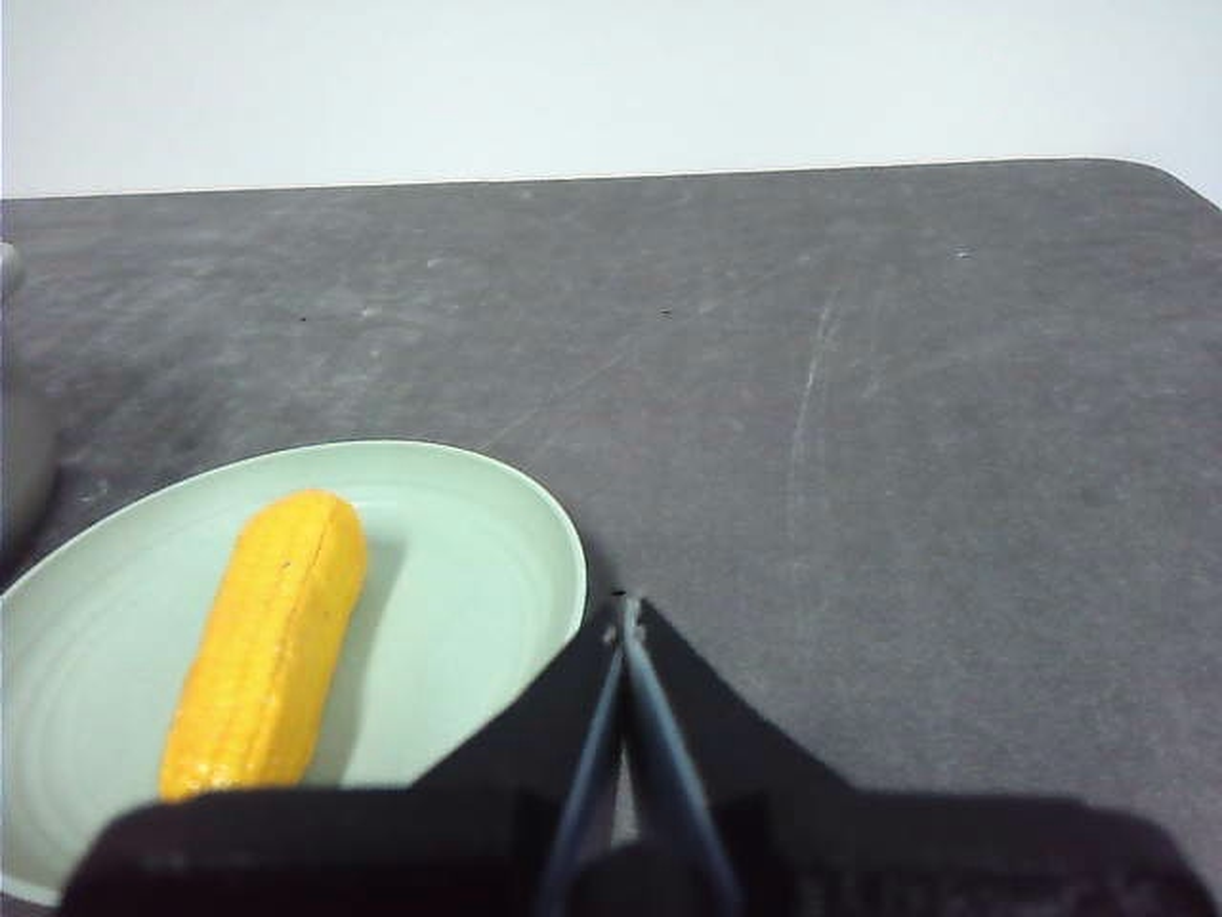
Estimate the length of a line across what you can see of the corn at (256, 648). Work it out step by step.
True size ≈ 3.8 cm
Edge pixels: (204, 633), (331, 670)
Size in the image = √((331 - 204)² + (670 - 633)²) = 132 px
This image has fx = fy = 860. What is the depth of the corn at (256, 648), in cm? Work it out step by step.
Distance = focal length · true size / size in the image = 860 · 3.8 / 132 = 24.8 cm
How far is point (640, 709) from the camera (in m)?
0.107
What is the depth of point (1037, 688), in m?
0.267
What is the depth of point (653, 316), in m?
0.513
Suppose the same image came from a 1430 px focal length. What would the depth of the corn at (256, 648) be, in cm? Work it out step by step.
Distance = focal length · true size / size in the image = 1430 · 3.8 / 132 = 41.2 cm
